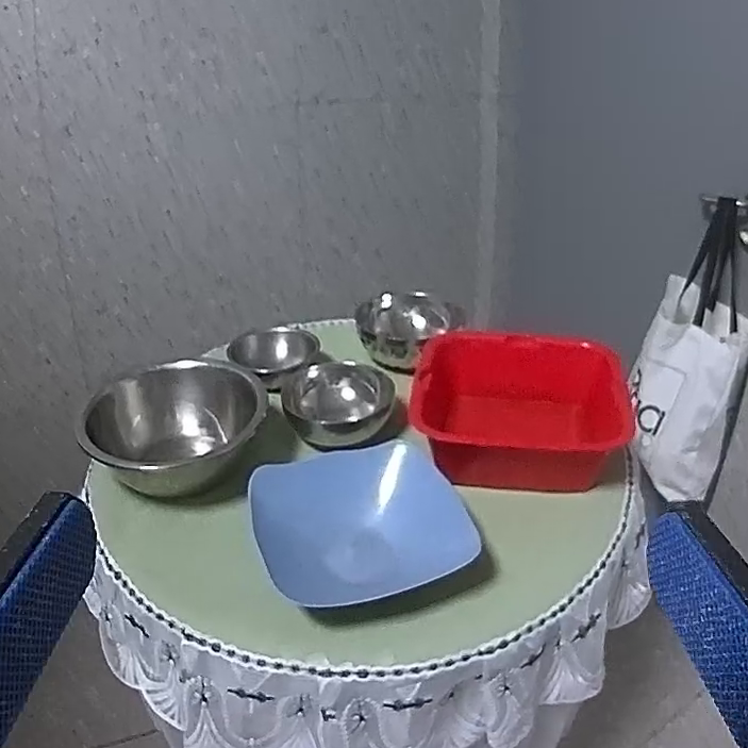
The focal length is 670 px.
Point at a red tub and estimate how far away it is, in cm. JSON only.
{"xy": [504, 409], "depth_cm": 84.4}
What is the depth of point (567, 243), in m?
1.785
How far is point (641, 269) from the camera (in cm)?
157.8
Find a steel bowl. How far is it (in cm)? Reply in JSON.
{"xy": [167, 428], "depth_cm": 84.3}
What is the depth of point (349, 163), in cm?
169.1
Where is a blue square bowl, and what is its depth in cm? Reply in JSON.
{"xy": [345, 525], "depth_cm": 66.9}
